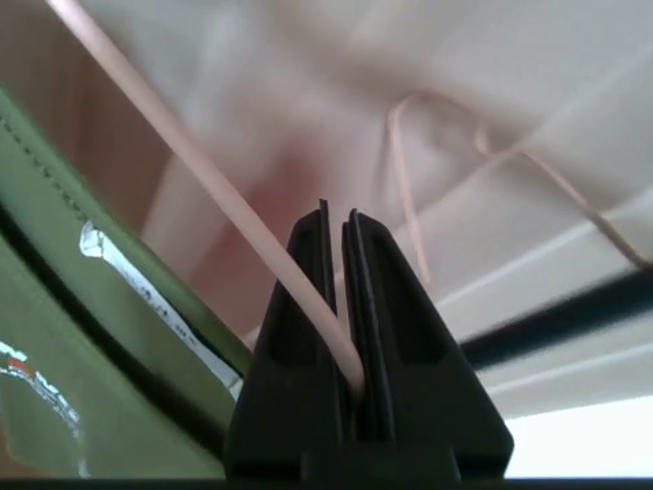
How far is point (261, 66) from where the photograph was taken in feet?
1.138

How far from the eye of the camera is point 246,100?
380mm

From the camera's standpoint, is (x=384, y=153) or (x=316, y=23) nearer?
(x=316, y=23)

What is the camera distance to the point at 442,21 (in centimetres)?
31.1

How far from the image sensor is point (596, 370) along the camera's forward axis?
809 mm

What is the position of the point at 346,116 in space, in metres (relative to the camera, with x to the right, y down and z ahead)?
(0.017, -0.113, 0.390)

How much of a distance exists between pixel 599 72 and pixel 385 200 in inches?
8.77

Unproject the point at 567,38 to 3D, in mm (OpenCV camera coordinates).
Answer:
(176, -150, 327)

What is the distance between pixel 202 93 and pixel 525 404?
998 millimetres

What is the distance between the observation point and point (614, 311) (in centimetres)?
22.9

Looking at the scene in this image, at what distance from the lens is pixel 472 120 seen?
395mm

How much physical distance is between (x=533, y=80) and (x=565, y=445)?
37.24 inches

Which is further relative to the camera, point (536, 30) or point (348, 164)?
point (348, 164)

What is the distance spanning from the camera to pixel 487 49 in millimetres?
333

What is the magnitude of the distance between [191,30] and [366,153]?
0.189 metres

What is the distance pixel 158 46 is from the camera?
0.338 metres

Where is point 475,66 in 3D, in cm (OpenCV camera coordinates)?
(11.5, -13.8, 34.6)

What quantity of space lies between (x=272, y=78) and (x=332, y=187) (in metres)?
0.150

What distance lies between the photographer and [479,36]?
0.324m

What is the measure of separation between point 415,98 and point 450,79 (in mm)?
31
